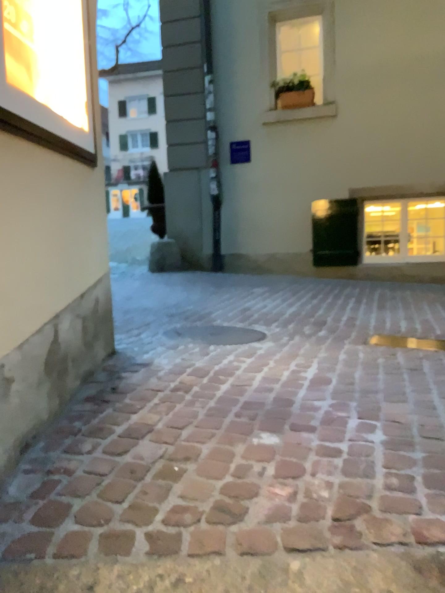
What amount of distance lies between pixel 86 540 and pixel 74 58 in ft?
6.51

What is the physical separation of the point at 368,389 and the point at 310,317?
5.87ft

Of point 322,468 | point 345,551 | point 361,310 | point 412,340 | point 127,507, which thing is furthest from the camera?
point 361,310

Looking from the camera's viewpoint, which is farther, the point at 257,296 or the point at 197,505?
the point at 257,296

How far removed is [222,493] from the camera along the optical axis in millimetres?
1371

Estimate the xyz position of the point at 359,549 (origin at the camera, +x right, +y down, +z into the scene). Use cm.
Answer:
(32, 59, 114)

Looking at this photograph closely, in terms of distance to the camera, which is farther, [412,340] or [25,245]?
[412,340]

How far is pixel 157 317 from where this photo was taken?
12.4 ft

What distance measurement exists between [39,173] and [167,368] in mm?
1137

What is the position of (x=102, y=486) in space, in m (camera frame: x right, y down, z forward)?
(-0.34, 0.56, 1.41)

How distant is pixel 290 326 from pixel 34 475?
236cm

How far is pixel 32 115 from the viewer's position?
163 cm

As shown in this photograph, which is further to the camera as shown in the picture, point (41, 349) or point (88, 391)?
point (88, 391)

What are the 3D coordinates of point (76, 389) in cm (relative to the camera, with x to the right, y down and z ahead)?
(-62, 42, 212)

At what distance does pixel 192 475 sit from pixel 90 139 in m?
1.58

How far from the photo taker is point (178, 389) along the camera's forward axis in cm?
218

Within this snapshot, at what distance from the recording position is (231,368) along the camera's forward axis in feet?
8.22

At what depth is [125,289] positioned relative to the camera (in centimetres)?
486

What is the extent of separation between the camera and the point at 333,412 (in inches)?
74.7

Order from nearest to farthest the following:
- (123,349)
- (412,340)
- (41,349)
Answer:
(41,349)
(123,349)
(412,340)

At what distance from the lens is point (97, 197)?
2.49 meters

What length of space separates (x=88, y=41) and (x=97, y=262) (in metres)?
1.04

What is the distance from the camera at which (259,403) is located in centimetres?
202
